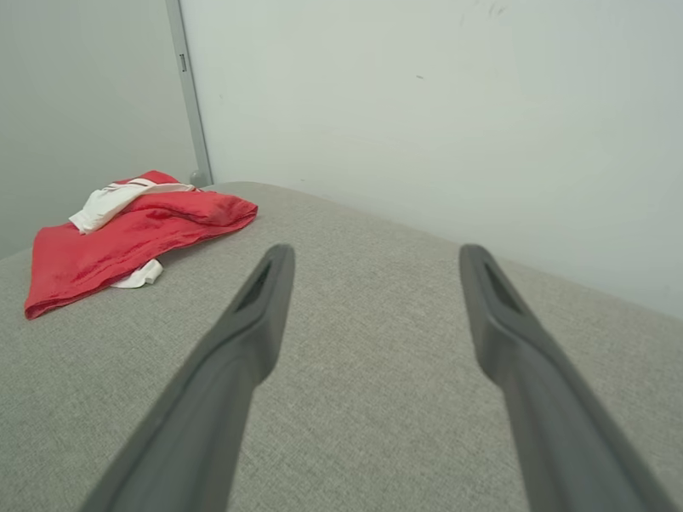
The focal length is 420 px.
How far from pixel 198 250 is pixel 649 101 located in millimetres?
523

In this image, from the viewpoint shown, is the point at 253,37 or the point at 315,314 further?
the point at 253,37

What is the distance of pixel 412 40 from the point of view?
0.575 meters

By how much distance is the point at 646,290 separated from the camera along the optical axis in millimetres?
501

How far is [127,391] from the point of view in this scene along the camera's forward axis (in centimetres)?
30.4

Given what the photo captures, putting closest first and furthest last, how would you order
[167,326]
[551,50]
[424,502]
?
[424,502] < [167,326] < [551,50]

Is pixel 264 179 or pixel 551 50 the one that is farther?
pixel 264 179

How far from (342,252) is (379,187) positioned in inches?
11.95

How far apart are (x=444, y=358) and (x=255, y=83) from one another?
2.354 feet

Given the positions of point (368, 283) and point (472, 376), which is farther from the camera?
point (368, 283)

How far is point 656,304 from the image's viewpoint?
50.0 cm

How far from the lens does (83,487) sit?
0.251 metres

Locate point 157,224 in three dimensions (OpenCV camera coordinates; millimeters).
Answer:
(-194, -35, 451)

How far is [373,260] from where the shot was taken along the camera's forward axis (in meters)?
0.439

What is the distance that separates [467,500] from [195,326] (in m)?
0.241

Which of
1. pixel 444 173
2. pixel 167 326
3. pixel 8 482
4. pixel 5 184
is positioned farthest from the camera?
pixel 5 184

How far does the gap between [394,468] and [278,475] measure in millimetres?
66

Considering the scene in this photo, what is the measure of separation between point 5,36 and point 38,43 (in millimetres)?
49

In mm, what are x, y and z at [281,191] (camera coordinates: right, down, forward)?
(-92, -100, 641)

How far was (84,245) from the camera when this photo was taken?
435mm

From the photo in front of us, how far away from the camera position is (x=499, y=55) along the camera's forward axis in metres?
0.506

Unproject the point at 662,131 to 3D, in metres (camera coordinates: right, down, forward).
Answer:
(0.357, -0.138, 0.423)

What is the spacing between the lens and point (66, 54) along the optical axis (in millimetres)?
761
